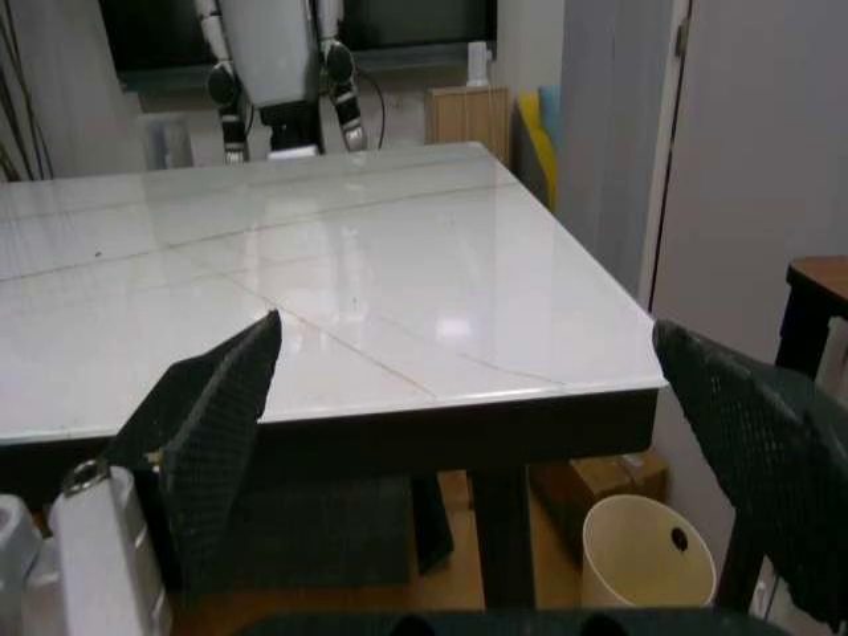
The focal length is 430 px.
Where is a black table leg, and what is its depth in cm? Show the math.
Position in the image: (501, 509)
Endpoints: (479, 541), (531, 536)
Size in pixels = sqrt((531 - 479)^2 + (541 - 536)^2) = 52 px
True size ≈ 4.4 cm
Depth = focal length * true size / size in pixels = 430 * 4.4 / 52 = 36.4 cm
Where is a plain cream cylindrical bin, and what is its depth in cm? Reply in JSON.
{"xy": [645, 557], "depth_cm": 88.0}
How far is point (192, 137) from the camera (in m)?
2.314
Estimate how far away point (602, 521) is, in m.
0.868
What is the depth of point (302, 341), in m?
0.284
